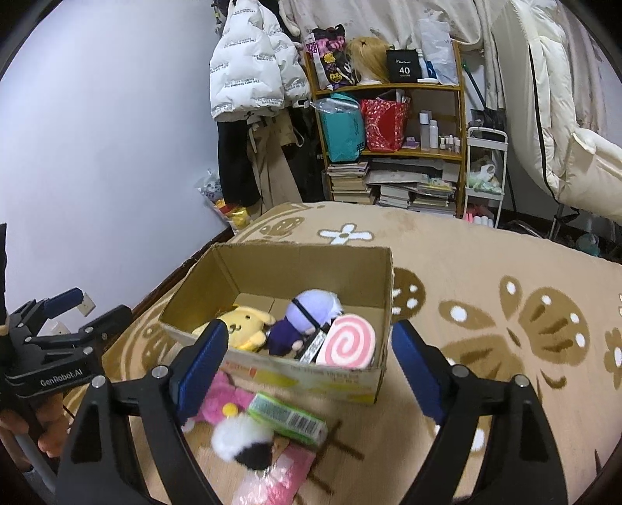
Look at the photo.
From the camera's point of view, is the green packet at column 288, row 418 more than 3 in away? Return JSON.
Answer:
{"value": true}
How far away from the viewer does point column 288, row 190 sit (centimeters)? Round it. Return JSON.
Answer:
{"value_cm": 120}
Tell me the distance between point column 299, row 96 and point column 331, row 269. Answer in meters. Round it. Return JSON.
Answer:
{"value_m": 0.93}
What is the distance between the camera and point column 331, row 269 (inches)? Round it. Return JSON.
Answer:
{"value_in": 12}
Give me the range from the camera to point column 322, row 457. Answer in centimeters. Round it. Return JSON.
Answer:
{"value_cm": 19}
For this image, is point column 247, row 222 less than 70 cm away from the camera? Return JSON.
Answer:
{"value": false}
